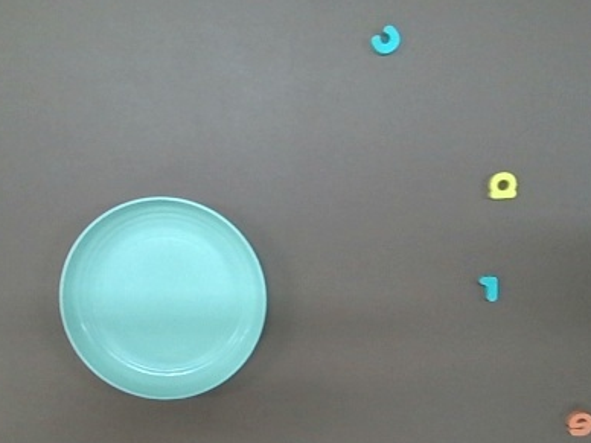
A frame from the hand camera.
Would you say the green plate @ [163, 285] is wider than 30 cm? no
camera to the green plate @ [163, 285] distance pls 0.583 m
